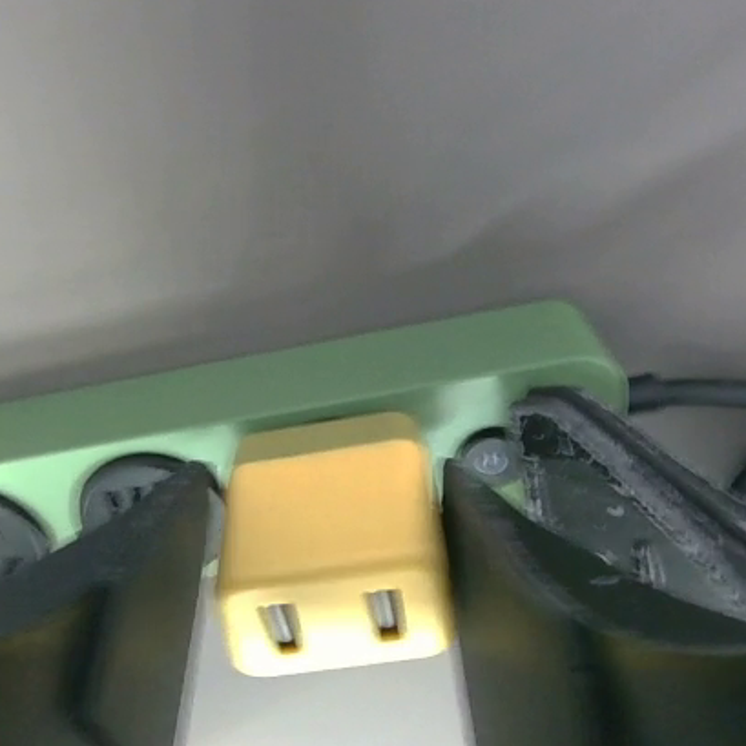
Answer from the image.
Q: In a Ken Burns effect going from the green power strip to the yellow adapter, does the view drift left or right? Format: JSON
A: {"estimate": "left"}
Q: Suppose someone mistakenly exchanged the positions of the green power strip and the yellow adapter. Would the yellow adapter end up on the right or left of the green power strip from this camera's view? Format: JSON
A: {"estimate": "right"}
